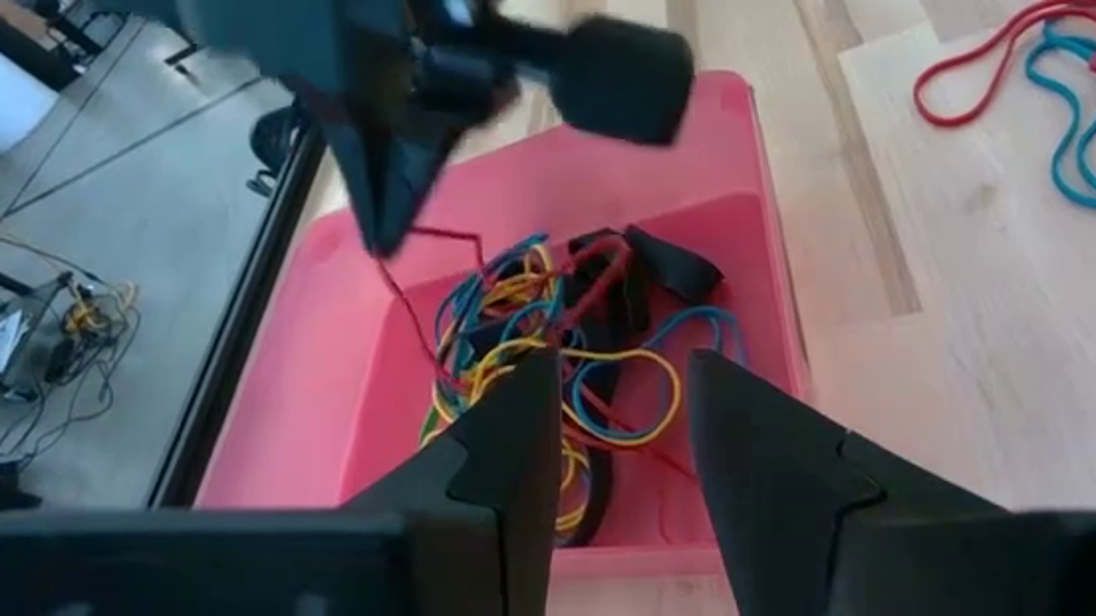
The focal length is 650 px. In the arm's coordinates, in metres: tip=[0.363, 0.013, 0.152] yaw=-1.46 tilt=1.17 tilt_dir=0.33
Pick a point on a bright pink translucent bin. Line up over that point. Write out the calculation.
Bright pink translucent bin: at (330, 406)
Going straight down, the gripper lands at: (807, 606)
Offset right in the image ≈ -0.215 m
Offset up in the image ≈ 0.121 m
Image right, in the arm's axes = (cos(yaw), sin(yaw)) = (cos(-1.46), sin(-1.46)) = (0.111, -0.994)
Image up, in the arm's axes = (-sin(yaw), cos(yaw)) = (0.994, 0.111)
Move = offset right · image right + offset up · image up = -0.215 · (0.111, -0.994) + 0.121 · (0.994, 0.111) = (0.096, 0.227) m
Target = tip + move = (0.363, 0.013) + (0.096, 0.227) = (0.459, 0.240) m
Length of the move = √(0.096² + 0.227²) = 0.246 m
Lined up before moving (within 0.02 m)? 0.246 ≥ 0.02, so no
